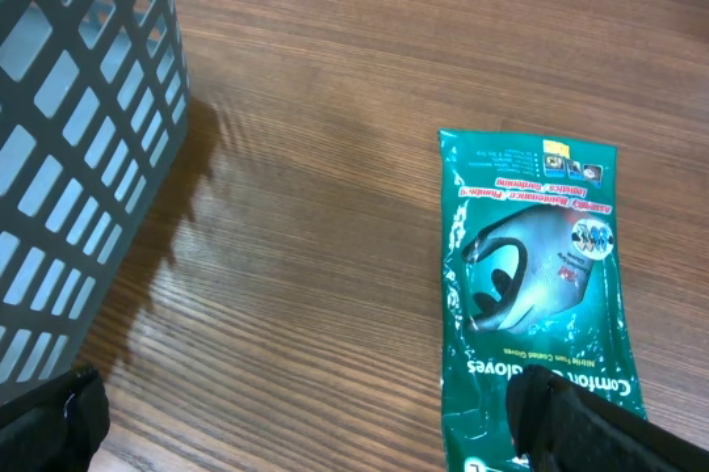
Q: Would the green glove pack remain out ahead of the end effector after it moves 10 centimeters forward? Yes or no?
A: yes
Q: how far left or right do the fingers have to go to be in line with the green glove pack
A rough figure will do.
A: 16 centimeters right
